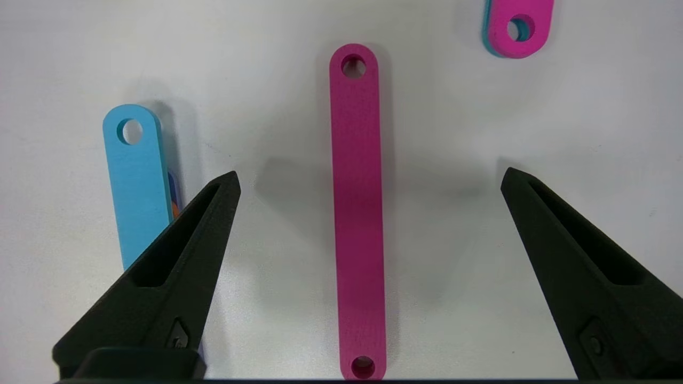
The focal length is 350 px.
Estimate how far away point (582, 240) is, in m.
0.090
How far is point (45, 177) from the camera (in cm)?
13.8
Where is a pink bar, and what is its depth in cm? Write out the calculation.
Pixel: (357, 213)
Opposite edges: (334, 212), (382, 211)
Size in pixels = √((382 - 334)² + (212 - 211)²) = 48 px
Real size ≈ 1.8 cm
Depth = focal length · real size / size in pixels = 350 · 1.8 / 48 = 13.1 cm
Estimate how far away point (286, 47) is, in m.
0.132
